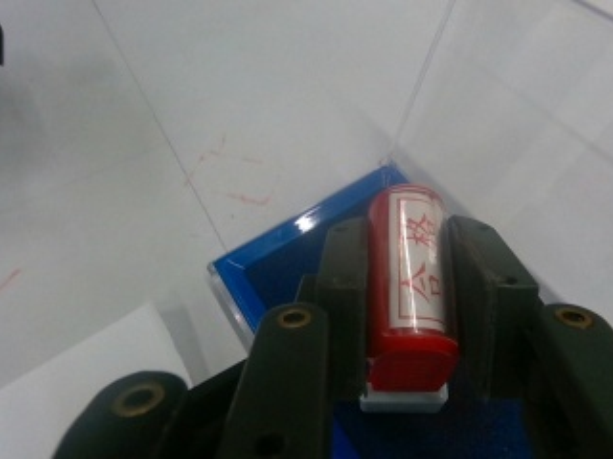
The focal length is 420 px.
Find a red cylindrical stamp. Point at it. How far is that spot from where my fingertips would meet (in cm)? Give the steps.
Where the fingertips would meet: at (403, 261), depth ≈ 11.2 cm
Red cylindrical stamp: at (412, 352), depth ≈ 8.2 cm
Ahead = object depth − fingertip depth = 8.2 − 11.2 = -3.0 cm
Right of the fingertips ≈ -0.1 cm
Down from the fingertips ≈ 1.6 cm
Distance = √(ahead² + right² + down²) = √((-3.0)² + (-0.1)² + 1.6²) = 3.4 cm
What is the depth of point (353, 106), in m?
0.22
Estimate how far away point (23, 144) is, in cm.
21.1
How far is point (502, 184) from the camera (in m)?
0.19
